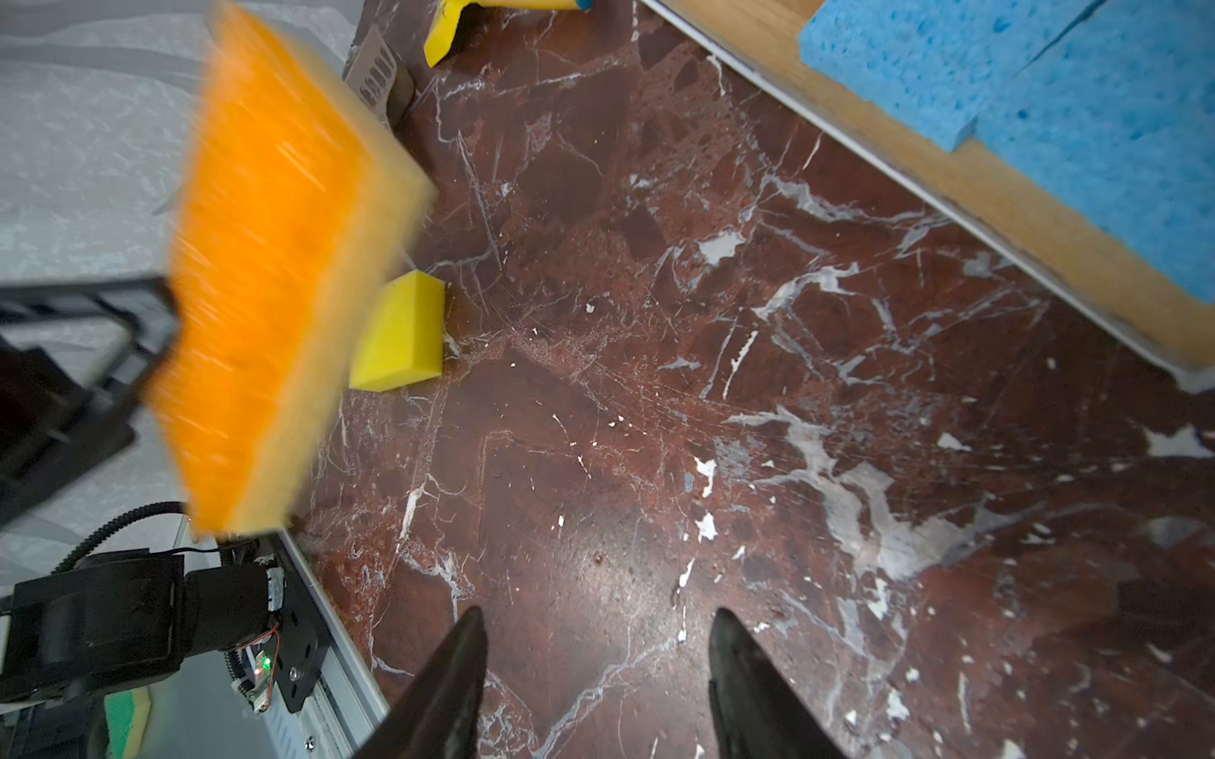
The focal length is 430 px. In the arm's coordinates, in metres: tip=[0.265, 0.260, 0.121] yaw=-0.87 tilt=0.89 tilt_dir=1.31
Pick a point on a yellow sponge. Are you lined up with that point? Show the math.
Yellow sponge: at (398, 357)
Spot straight below the gripper: (738, 557)
Gap right in the picture ≈ -0.223 m
Gap up in the picture ≈ 0.115 m
Picture right, in the arm's axes = (cos(yaw), sin(yaw)) = (cos(-0.87), sin(-0.87)) = (0.645, -0.764)
Picture up, in the arm's axes = (-sin(yaw), cos(yaw)) = (0.764, 0.645)
Move = gap right × picture right + gap up × picture up = -0.223 × (0.645, -0.764) + 0.115 × (0.764, 0.645) = (-0.056, 0.245) m
New position = tip + move = (0.265, 0.260) + (-0.056, 0.245) = (0.209, 0.505) m
Distance to move = √((-0.056)² + 0.245²) = 0.251 m
Lined up (within 0.02 m)? 0.251 ≥ 0.02, so no
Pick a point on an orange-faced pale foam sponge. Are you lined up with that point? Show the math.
Orange-faced pale foam sponge: at (305, 193)
Spot straight below the gripper: (738, 557)
Gap right in the picture ≈ -0.063 m
Gap up in the picture ≈ 0.103 m
Picture right, in the arm's axes = (cos(yaw), sin(yaw)) = (cos(-0.87), sin(-0.87)) = (0.645, -0.764)
Picture up, in the arm's axes = (-sin(yaw), cos(yaw)) = (0.764, 0.645)
Move = gap right × picture right + gap up × picture up = -0.063 × (0.645, -0.764) + 0.103 × (0.764, 0.645) = (0.038, 0.115) m
New position = tip + move = (0.265, 0.260) + (0.038, 0.115) = (0.303, 0.375) m
Distance to move = √(0.038² + 0.115²) = 0.121 m
Lined up (within 0.02 m)? 0.121 ≥ 0.02, so no
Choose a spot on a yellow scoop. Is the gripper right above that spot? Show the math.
Yellow scoop: at (440, 45)
Spot straight below the gripper: (738, 557)
Gap right in the picture ≈ -0.210 m
Gap up in the picture ≈ 0.371 m
Picture right, in the arm's axes = (cos(yaw), sin(yaw)) = (cos(-0.87), sin(-0.87)) = (0.645, -0.764)
Picture up, in the arm's axes = (-sin(yaw), cos(yaw)) = (0.764, 0.645)
Move = gap right × picture right + gap up × picture up = -0.210 × (0.645, -0.764) + 0.371 × (0.764, 0.645) = (0.148, 0.400) m
New position = tip + move = (0.265, 0.260) + (0.148, 0.400) = (0.413, 0.660) m
Distance to move = √(0.148² + 0.400²) = 0.427 m
Lined up (within 0.02 m)? 0.427 ≥ 0.02, so no
